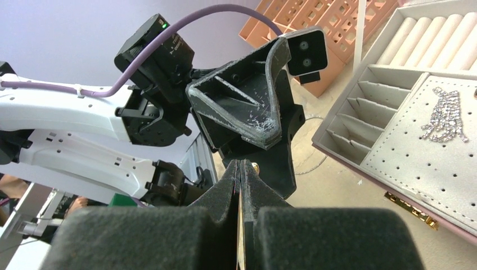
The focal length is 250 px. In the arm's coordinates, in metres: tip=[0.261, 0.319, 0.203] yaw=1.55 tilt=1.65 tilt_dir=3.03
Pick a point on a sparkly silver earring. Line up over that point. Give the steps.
Sparkly silver earring: at (444, 115)
Going straight down, the gripper lands at: (281, 185)
Offset right in the picture ≈ 0.097 m
Offset up in the picture ≈ 0.043 m
Picture right, in the arm's axes = (cos(yaw), sin(yaw)) = (cos(1.55), sin(1.55)) = (0.021, 1.000)
Picture up, in the arm's axes = (-sin(yaw), cos(yaw)) = (-1.000, 0.021)
Move = offset right × picture right + offset up × picture up = 0.097 × (0.021, 1.000) + 0.043 × (-1.000, 0.021) = (-0.041, 0.098) m
Target = tip + move = (0.261, 0.319) + (-0.041, 0.098) = (0.220, 0.417) m
Distance to move = √((-0.041)² + 0.098²) = 0.106 m
Lined up before the move (within 0.02 m)? 0.106 ≥ 0.02, so no
